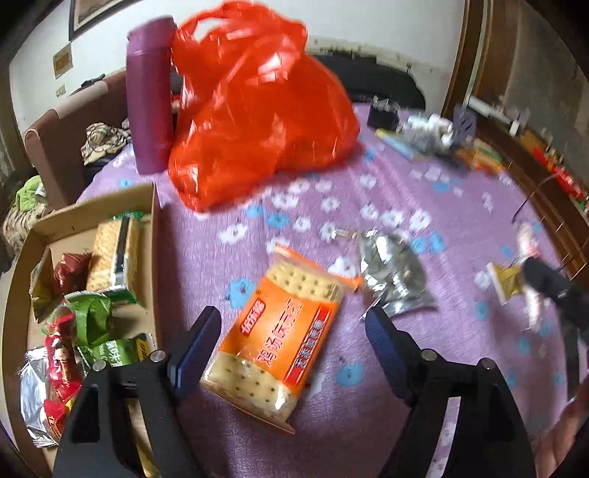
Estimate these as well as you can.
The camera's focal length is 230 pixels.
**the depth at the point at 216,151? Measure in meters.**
about 0.19 meters

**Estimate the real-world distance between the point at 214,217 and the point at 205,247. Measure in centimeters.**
about 4 centimeters

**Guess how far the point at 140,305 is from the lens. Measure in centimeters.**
about 15 centimeters

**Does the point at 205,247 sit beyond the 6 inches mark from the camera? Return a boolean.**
true

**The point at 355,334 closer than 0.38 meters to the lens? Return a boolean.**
true

